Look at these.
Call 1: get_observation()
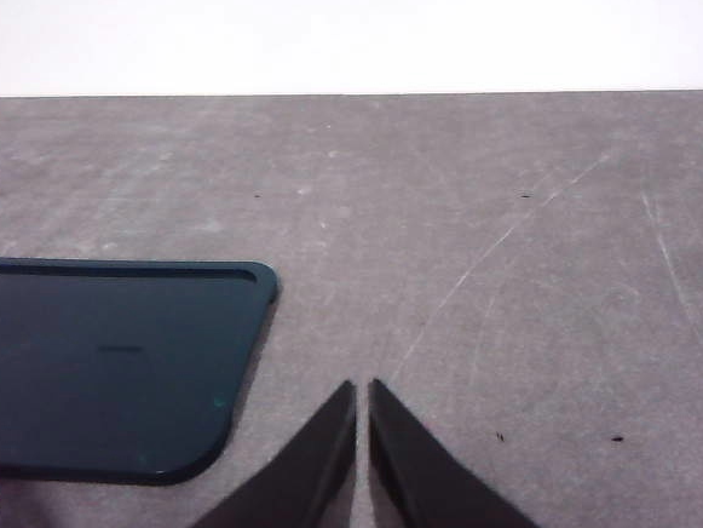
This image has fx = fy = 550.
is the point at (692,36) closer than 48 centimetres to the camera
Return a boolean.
False
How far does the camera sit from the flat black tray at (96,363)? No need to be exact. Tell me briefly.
Depth: 30 centimetres.
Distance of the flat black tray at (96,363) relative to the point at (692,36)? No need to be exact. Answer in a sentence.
They're about 71 centimetres apart.
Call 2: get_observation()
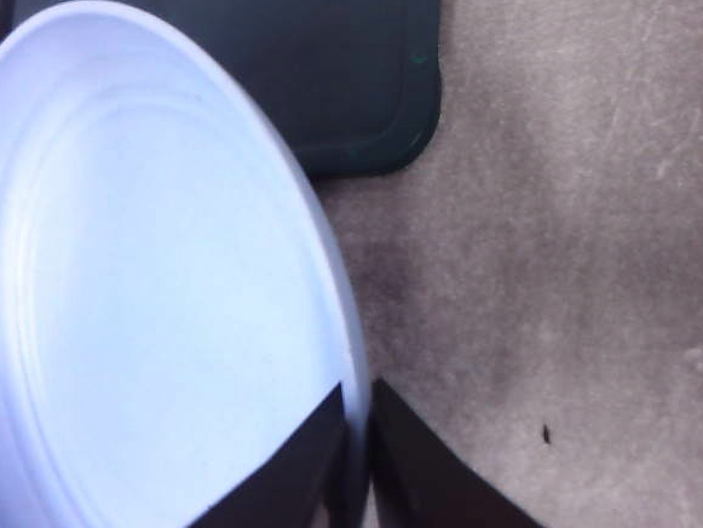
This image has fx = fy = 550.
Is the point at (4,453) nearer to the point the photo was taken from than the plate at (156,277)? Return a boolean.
False
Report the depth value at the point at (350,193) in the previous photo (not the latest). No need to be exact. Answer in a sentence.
The camera is 47 centimetres from the point at (350,193) in the previous photo (not the latest).
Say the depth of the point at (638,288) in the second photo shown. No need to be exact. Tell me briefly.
16 centimetres from the camera.
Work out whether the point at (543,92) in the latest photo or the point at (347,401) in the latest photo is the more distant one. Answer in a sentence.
The point at (543,92) in the latest photo is deeper.
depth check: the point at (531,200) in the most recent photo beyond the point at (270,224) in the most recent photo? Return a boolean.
True
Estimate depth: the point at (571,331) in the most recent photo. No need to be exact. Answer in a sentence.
It's about 17 centimetres away.
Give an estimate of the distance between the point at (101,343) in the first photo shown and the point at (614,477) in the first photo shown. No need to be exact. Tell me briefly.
Looks like 27 centimetres.
